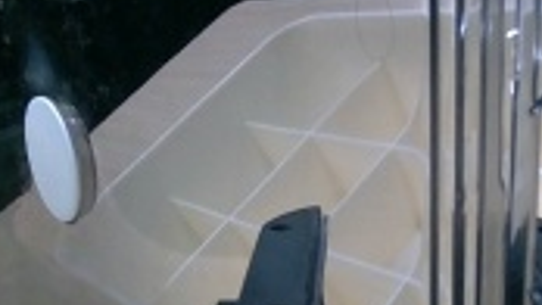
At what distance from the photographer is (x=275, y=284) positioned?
0.083m

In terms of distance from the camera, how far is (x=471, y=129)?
68 mm

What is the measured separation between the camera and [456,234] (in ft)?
0.232

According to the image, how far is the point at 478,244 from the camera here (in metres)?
0.070

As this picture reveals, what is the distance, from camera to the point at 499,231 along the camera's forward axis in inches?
2.78

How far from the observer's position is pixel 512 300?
0.237 ft

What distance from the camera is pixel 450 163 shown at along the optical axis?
6.9cm

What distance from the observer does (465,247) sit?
0.071m
